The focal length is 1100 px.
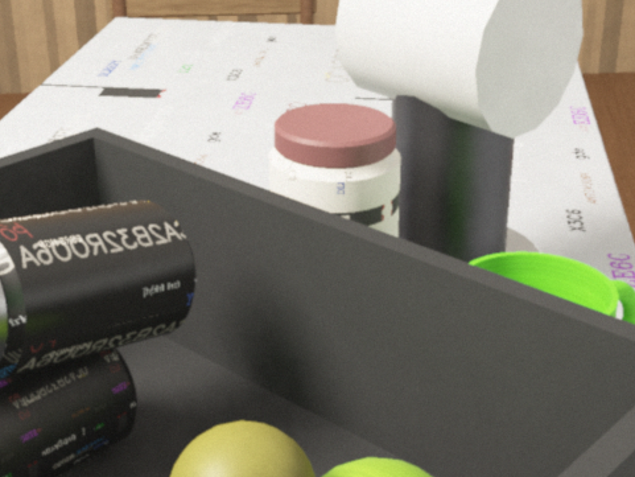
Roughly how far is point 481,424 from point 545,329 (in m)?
0.070

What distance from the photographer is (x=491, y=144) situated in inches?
25.49

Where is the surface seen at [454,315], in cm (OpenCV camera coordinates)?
(6.4, 3.6, 51.0)

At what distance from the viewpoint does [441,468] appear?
1.806 ft

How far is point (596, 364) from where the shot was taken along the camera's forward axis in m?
0.465

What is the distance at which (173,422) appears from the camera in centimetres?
59.8

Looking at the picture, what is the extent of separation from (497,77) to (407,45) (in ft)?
0.178

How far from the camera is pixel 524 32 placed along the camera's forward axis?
60.6cm

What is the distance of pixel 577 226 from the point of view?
2.734 feet

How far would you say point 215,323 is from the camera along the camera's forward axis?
0.639m

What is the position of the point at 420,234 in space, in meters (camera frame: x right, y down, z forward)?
(0.063, -0.002, 0.675)

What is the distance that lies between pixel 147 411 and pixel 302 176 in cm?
15.7

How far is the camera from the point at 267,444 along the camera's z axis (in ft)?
1.326

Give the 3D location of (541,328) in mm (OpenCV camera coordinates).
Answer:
(98, 39, 478)

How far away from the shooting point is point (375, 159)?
57.8cm
